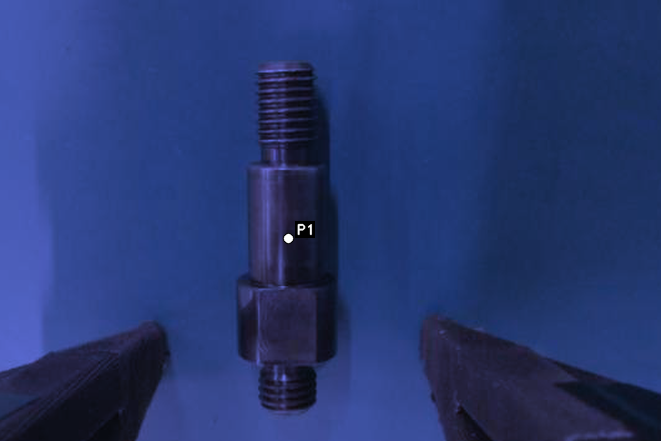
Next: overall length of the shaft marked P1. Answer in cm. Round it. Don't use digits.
Seven centimetres
